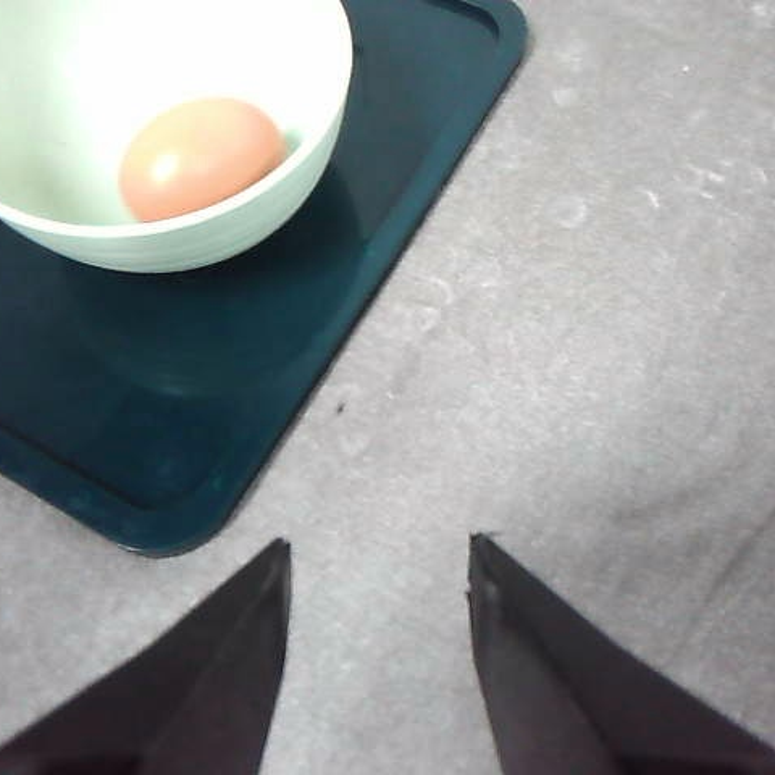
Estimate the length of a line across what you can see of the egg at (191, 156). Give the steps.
Actual span ≈ 5.7 cm
Endpoints: (121, 192), (270, 118)
Span in the image = sqrt((270 - 121)^2 + (192 - 118)^2) = 166 px
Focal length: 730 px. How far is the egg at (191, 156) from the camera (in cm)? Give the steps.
Depth = focal length * actual span / span in the image = 730 * 5.7 / 166 = 25.1 cm
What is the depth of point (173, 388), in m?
0.249
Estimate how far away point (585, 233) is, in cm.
27.5
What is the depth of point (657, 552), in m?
0.229
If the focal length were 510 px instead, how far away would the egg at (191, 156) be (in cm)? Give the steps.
Depth = focal length * actual span / span in the image = 510 * 5.7 / 166 = 17.5 cm
